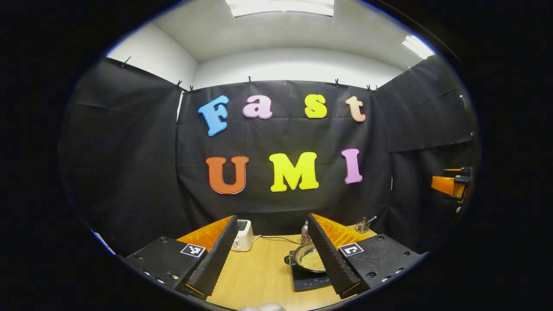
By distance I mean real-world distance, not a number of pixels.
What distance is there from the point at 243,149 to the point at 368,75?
5.338 feet

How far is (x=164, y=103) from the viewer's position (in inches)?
27.27

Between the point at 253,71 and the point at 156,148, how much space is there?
1356 mm

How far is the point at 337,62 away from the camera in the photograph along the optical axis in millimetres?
1132

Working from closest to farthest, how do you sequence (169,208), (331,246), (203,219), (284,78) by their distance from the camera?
(331,246), (169,208), (203,219), (284,78)

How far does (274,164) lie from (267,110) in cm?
45.5

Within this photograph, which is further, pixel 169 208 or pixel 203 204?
pixel 203 204

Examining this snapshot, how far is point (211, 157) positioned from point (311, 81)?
1.100 meters

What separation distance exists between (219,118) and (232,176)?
506 millimetres

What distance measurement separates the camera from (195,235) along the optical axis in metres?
0.086

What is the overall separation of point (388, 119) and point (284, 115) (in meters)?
0.911

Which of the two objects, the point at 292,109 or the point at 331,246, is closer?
the point at 331,246

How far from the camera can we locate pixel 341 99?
1.002 meters

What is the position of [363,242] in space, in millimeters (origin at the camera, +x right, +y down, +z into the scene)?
(62, 66, 64)

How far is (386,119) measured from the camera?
2.851 ft

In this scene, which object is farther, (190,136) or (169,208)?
(190,136)

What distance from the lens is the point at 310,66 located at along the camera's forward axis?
3.981 ft

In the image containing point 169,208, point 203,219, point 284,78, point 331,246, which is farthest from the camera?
point 284,78

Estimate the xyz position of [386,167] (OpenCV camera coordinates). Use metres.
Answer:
(0.873, 0.086, 0.823)

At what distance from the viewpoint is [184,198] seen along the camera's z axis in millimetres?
819

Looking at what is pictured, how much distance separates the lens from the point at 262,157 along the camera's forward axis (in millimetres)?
924

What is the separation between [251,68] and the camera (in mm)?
1305

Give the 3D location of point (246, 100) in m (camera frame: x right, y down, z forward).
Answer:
(-0.222, -0.502, 0.960)
